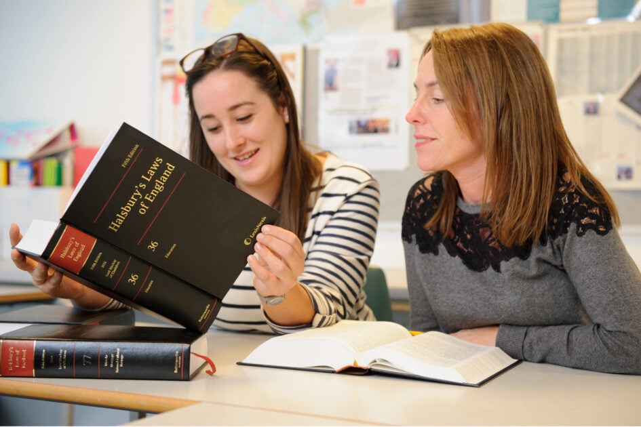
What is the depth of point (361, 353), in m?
0.914
